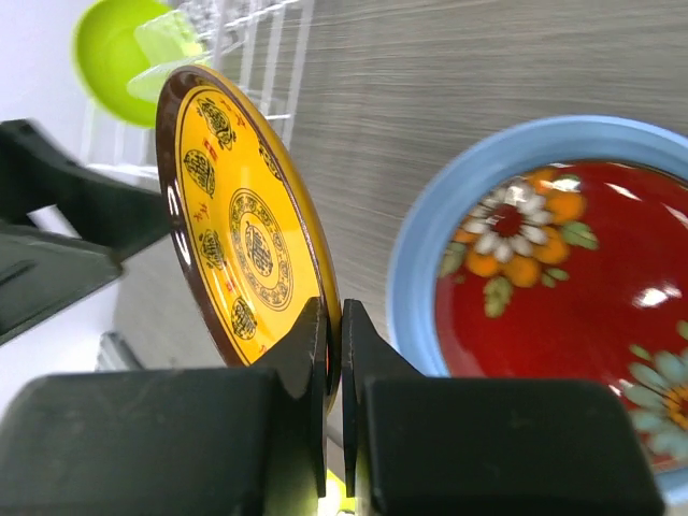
**In this photo, does the surface at (177, 467) lie less than 7 cm from the point the shot was taken from?**
yes

**What's the z-distance of the surface at (630, 73) from the camera?**
22.0 cm

**What's the z-distance of the surface at (97, 378) from the camera?**
3.4 cm

